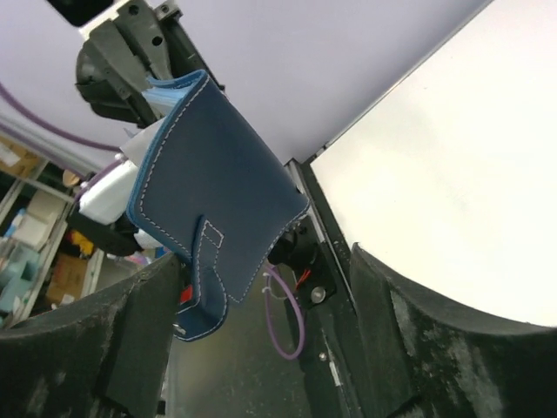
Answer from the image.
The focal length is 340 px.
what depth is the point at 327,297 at 0.572 m
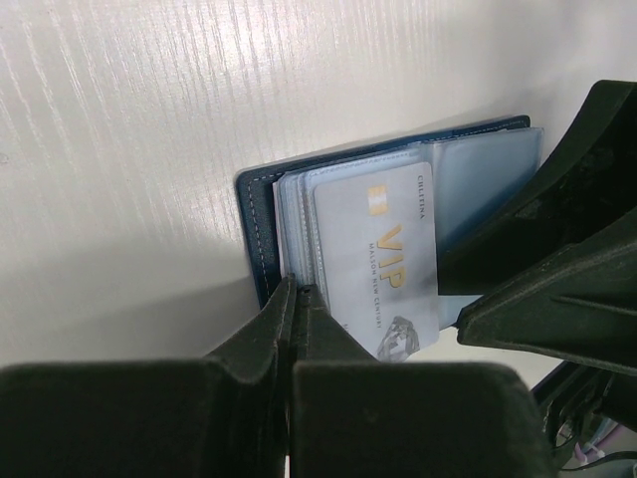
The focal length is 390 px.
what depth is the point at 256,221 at 0.138 m
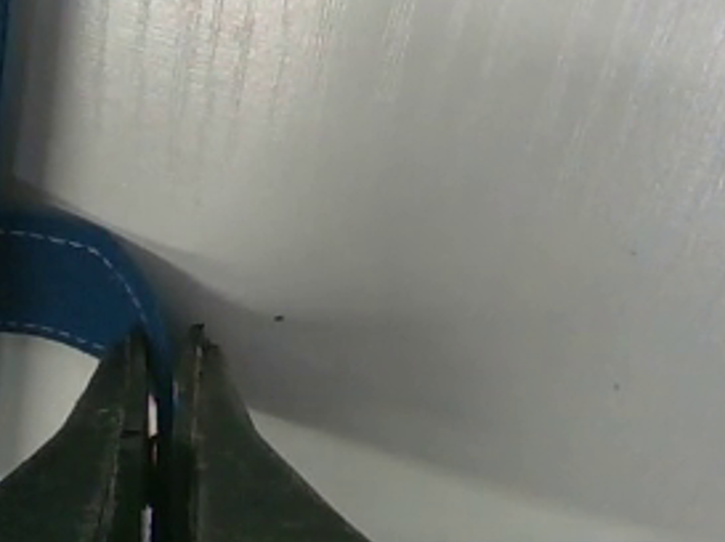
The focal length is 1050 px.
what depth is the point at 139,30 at 0.125 m
